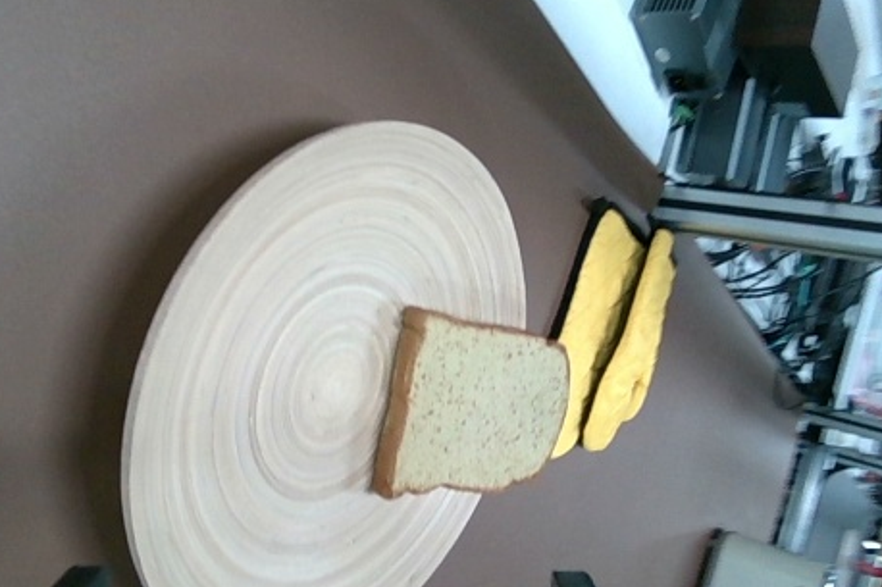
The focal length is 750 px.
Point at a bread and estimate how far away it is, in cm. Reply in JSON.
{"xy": [478, 389], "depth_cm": 47.5}
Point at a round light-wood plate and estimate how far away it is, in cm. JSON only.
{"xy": [272, 562], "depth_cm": 40.3}
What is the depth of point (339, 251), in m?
0.40
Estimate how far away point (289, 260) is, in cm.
36.7
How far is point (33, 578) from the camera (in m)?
0.32
